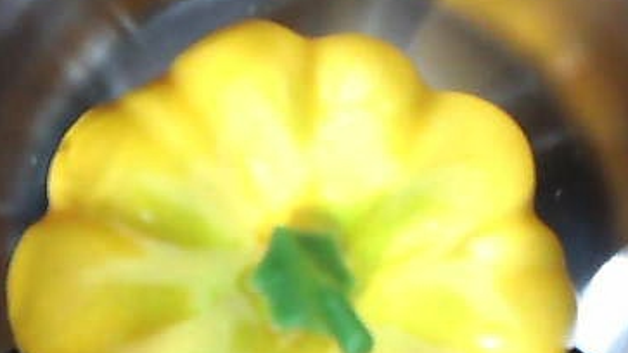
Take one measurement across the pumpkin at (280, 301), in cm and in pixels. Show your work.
Real span ≈ 7.1 cm
Opposite edges: (9, 301), (573, 301)
Span in the image = 573 - 9 = 564 px
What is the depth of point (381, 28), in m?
0.155
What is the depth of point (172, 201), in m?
0.094
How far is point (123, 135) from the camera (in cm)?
9.7
